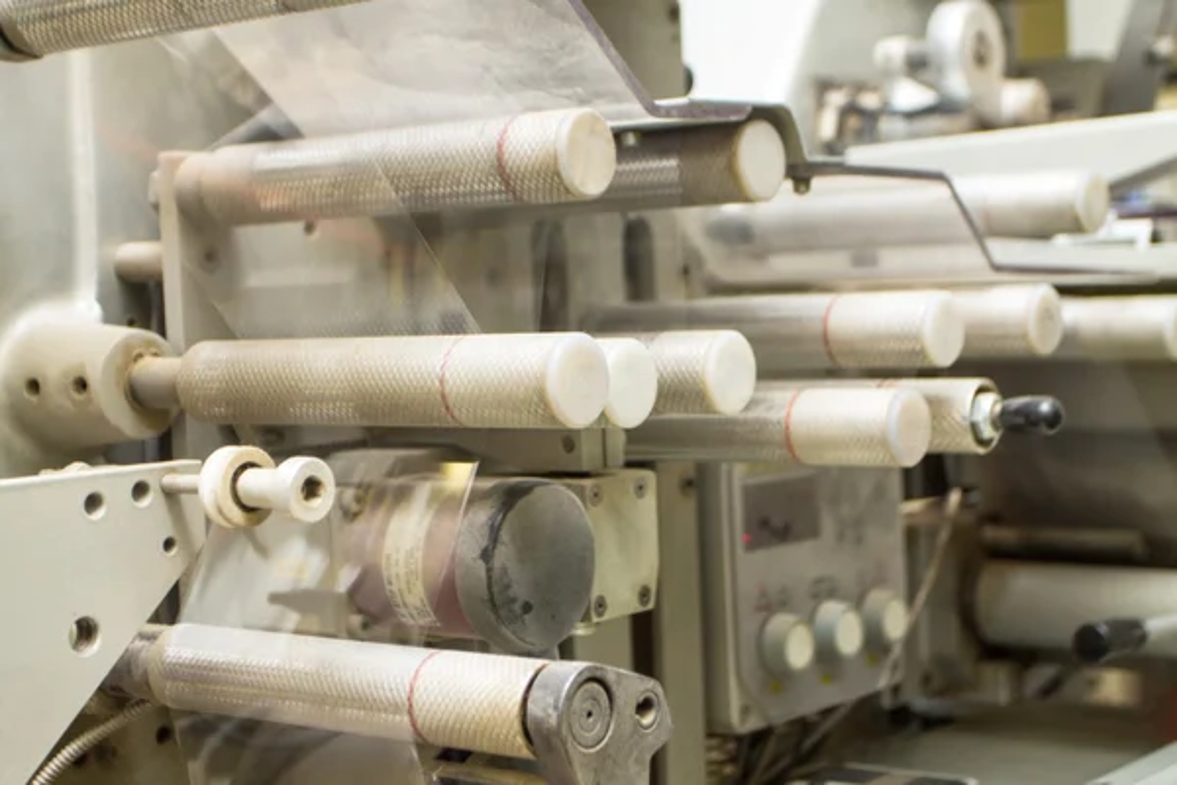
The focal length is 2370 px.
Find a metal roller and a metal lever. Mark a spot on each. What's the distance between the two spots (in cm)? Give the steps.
Metal roller: pixel (385, 381), depth ≈ 133.2 cm
Metal lever: pixel (1030, 415), depth ≈ 160.2 cm
Gap across the image ≈ 41.3 cm
Depth gap = 160.2 - 133.2 = 27.0 cm
Straight-line distance = √(gap across the image² + depth gap²) = √(41.3² + 27.0²) = 49.3 cm
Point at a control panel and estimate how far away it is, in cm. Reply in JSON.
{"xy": [797, 587], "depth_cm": 173.5}
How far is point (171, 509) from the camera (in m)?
1.310
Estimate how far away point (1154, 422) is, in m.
1.936
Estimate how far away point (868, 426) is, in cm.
149.9
